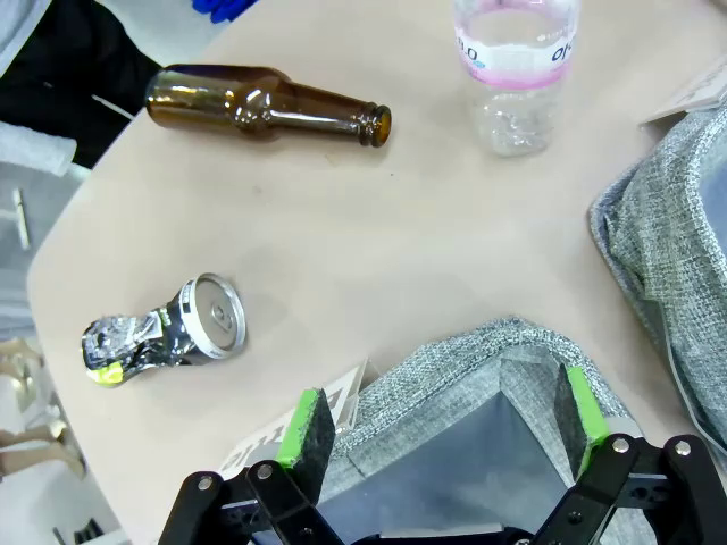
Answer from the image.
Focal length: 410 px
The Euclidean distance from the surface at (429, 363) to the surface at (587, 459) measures 13.7 cm.
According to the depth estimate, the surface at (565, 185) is 23.4 cm from the camera.
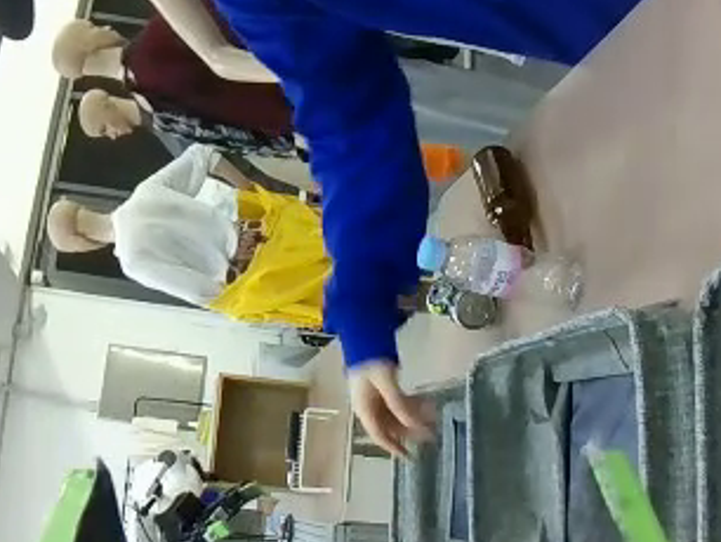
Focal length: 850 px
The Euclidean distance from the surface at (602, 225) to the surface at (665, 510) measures 35.6 cm.
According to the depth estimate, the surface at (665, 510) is 52.9 cm from the camera.
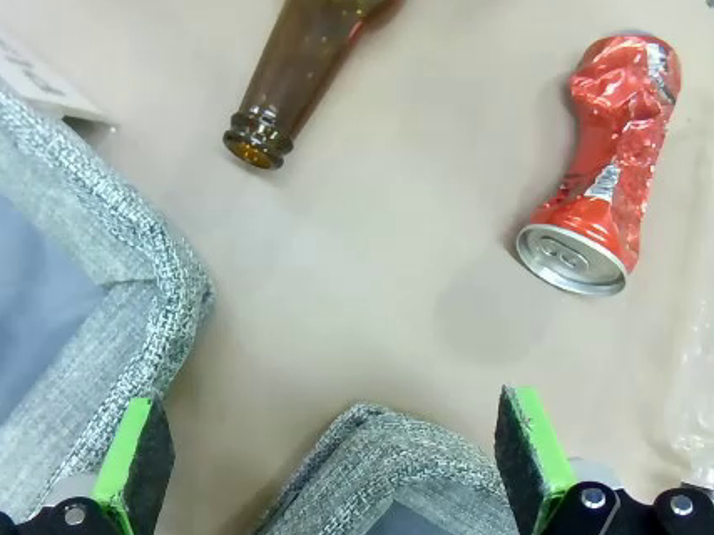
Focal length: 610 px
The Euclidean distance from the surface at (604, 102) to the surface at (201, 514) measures 26.0 cm.
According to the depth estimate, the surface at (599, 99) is 26.6 cm from the camera.
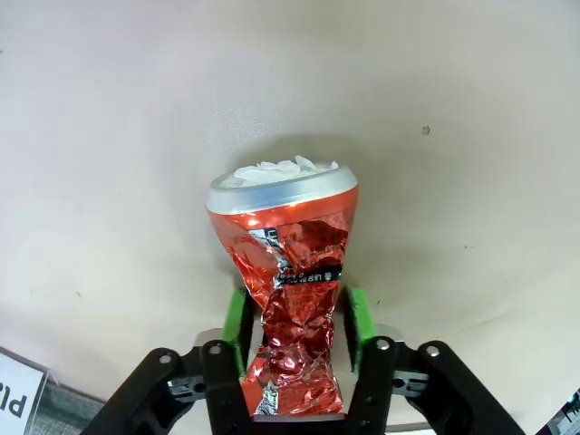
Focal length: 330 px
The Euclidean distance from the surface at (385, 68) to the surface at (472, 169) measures 5.8 cm.
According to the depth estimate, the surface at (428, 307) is 16.0 cm from the camera.
